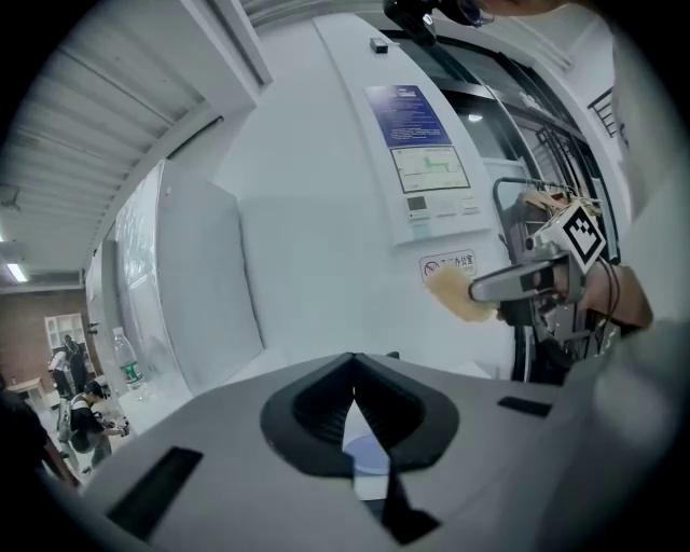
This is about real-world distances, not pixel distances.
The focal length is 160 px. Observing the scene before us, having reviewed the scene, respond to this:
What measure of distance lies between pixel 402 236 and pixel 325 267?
0.30m

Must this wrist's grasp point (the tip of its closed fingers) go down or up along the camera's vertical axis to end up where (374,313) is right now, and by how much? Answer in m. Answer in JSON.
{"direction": "down", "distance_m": 0.090}

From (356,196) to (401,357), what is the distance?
0.66m

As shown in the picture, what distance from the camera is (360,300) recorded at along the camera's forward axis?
59.7 cm

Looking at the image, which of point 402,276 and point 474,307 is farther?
point 402,276

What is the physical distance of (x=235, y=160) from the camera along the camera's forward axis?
0.64 meters

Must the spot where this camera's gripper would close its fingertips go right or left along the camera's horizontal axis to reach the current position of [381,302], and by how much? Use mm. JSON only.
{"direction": "right", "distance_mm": 120}

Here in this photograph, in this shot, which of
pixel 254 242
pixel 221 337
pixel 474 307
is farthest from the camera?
pixel 254 242

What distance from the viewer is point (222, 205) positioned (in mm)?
512

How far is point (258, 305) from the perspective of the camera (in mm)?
620

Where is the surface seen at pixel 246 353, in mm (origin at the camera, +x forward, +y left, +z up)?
(492, 356, -278)

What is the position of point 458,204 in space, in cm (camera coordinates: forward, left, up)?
(52.7, -43.3, 27.3)

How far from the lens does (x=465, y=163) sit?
525 mm

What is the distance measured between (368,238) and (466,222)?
0.39 metres

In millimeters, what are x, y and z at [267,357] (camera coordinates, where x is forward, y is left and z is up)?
(559, 307, -323)

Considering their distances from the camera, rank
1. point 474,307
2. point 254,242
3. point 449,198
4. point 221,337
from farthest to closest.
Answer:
1. point 254,242
2. point 449,198
3. point 221,337
4. point 474,307

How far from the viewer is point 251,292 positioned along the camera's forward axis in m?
0.62

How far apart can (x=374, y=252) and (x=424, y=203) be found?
264 millimetres

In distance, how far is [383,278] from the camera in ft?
1.95

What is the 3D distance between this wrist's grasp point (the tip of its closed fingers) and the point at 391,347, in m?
0.55

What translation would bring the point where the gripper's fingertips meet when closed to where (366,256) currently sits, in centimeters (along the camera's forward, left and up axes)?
(48.7, -6.4, 12.3)

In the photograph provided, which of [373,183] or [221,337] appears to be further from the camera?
[373,183]

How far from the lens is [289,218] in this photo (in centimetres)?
61.6

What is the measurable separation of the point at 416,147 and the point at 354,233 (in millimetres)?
459

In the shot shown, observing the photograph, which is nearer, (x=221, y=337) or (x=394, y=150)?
(x=221, y=337)

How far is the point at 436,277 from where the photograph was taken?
20.8cm

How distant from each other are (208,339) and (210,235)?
1.074 ft
